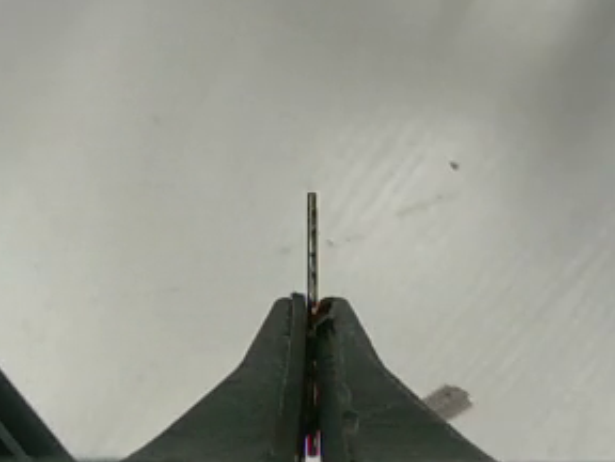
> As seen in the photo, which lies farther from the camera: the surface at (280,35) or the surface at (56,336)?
The surface at (56,336)
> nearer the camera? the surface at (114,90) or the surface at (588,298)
The surface at (588,298)
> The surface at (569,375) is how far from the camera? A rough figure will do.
Approx. 0.24 meters
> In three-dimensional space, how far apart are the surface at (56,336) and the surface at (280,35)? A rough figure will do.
Approx. 0.17 meters
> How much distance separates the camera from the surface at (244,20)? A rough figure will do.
Approx. 0.28 meters
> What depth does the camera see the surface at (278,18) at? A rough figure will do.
Approx. 0.28 meters
